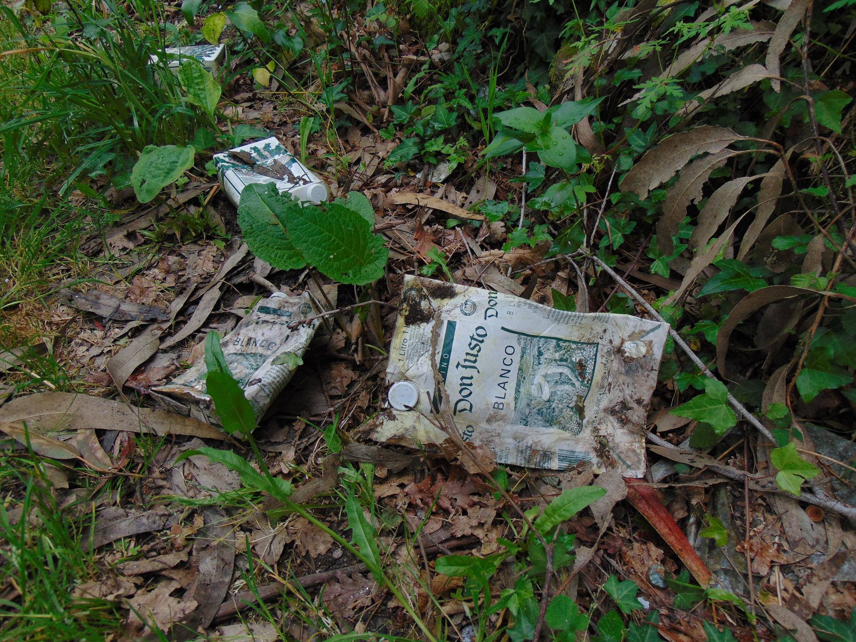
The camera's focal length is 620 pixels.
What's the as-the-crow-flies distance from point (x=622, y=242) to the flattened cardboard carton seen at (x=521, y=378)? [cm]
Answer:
15.9
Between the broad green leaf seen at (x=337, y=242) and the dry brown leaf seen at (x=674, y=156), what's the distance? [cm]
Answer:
28.5
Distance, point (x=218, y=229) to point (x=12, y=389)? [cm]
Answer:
24.1
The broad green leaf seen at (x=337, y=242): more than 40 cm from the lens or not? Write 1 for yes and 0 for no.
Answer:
1
